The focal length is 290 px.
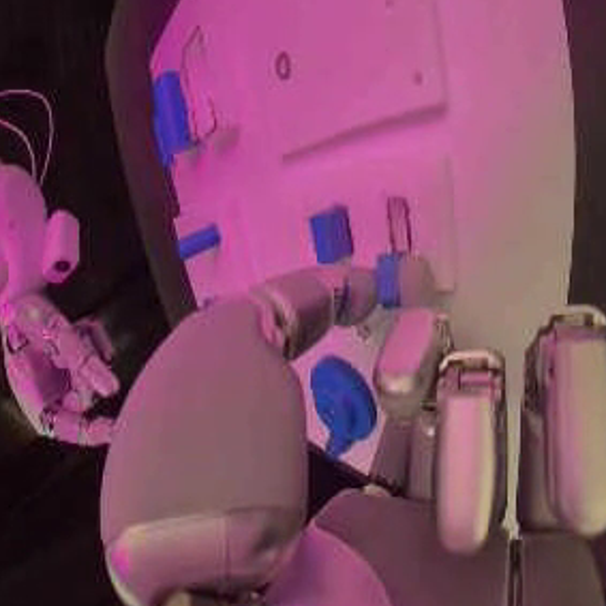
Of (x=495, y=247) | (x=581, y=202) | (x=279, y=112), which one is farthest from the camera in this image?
(x=279, y=112)

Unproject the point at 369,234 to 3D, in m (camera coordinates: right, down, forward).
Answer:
(0.035, -0.030, 0.152)

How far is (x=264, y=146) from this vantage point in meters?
0.190

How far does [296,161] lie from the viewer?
174 millimetres

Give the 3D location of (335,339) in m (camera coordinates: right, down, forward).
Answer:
(0.023, 0.021, 0.207)

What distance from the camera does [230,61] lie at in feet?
0.616

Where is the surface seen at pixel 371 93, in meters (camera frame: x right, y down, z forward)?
(0.029, -0.080, 0.123)

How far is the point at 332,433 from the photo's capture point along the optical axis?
0.731 feet

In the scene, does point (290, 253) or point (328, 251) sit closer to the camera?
point (328, 251)

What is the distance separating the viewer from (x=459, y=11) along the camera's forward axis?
8.8 centimetres

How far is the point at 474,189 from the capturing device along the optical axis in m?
0.109

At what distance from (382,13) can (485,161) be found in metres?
0.072

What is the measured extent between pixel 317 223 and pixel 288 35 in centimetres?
9.3

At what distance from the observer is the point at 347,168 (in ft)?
0.490

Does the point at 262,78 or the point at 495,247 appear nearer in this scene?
the point at 495,247

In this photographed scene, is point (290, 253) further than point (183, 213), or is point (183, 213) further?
point (183, 213)

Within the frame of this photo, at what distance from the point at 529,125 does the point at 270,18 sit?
15.2cm

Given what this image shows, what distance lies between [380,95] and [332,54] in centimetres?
3.3

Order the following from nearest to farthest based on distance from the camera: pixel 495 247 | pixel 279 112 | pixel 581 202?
pixel 581 202, pixel 495 247, pixel 279 112

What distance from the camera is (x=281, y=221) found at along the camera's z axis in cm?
20.1

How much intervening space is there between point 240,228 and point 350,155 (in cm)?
12.2

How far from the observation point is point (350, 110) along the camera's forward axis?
5.27 inches

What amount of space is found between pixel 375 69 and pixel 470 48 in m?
0.043
